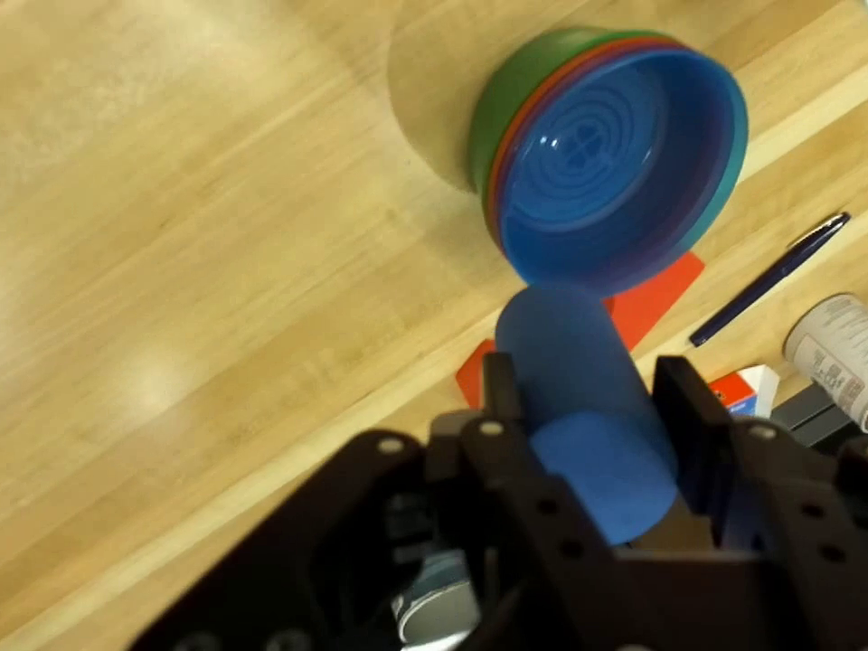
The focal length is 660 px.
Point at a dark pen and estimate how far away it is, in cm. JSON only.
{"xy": [770, 279], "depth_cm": 48.5}
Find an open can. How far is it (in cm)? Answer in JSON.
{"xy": [859, 363], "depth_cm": 51.4}
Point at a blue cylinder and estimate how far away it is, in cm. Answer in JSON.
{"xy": [583, 363], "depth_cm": 15.6}
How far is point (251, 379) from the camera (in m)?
0.360
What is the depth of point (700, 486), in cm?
14.0
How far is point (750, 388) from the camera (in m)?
0.551
